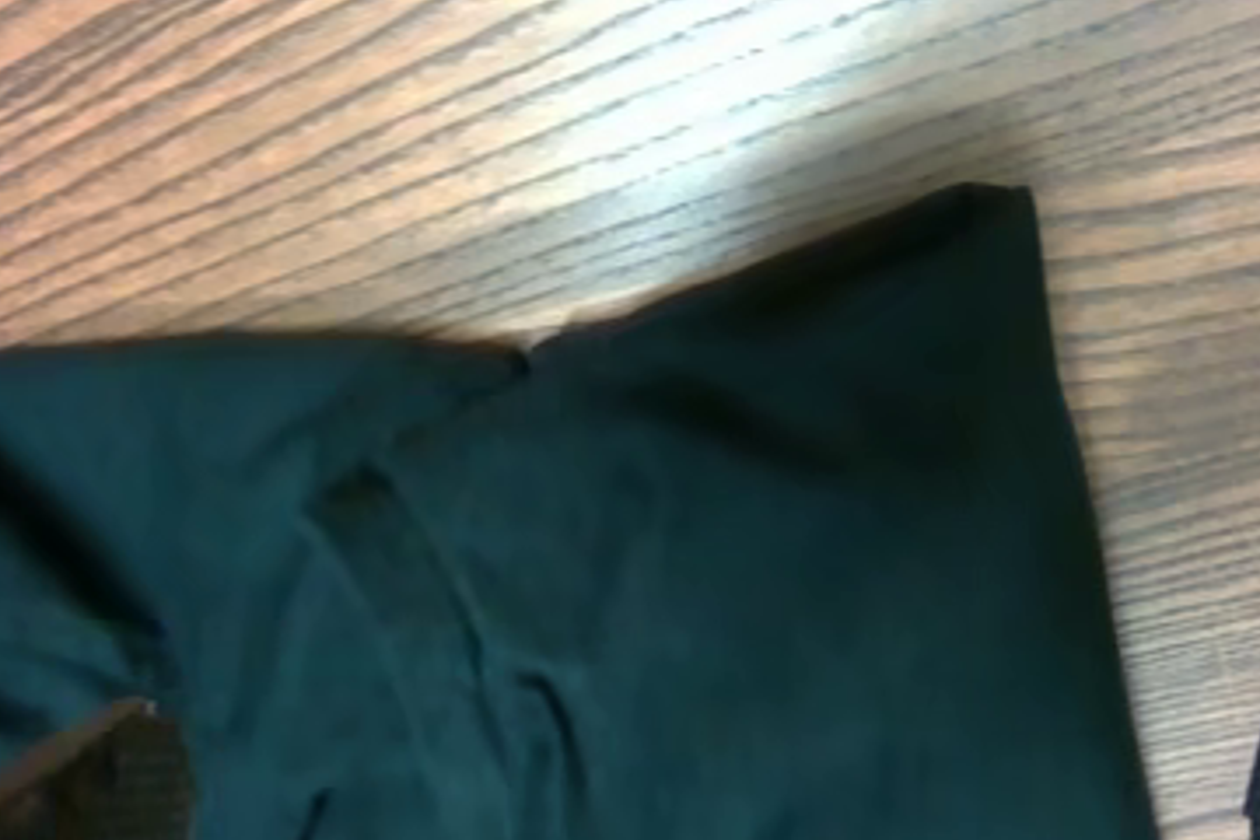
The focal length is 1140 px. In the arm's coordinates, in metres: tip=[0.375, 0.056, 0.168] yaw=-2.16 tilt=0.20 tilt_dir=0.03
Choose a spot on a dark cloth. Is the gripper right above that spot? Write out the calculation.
Dark cloth: pixel (607, 617)
Spot straight below the gripper: (811, 311)
Error right in the image ≈ -0.048 m
Error up in the image ≈ -0.076 m
Image right, in the arm's axes = (cos(yaw), sin(yaw)) = (cos(-2.16), sin(-2.16)) = (-0.556, -0.831)
Image up, in the arm's axes = (-sin(yaw), cos(yaw)) = (0.831, -0.556)
Move = error right × image right + error up × image up = -0.048 × (-0.556, -0.831) + (-0.076) × (0.831, -0.556) = (-0.036, 0.082) m
Target = tip + move = (0.375, 0.056) + (-0.036, 0.082) = (0.339, 0.138) m
Length of the move = √((-0.036)² + 0.082²) = 0.090 m
Lined up (within 0.02 m)? 0.090 ≥ 0.02, so no
